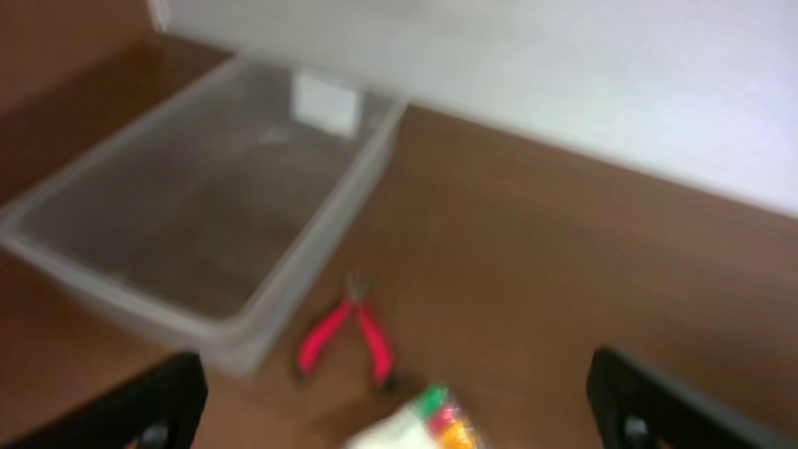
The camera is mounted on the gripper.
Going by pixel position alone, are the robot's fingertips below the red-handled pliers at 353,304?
Yes
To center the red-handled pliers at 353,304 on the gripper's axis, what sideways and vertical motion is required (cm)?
4.2 centimetres to the left and 14.8 centimetres down
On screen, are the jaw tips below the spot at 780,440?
No
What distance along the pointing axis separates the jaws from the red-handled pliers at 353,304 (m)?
Roughly 0.220 metres
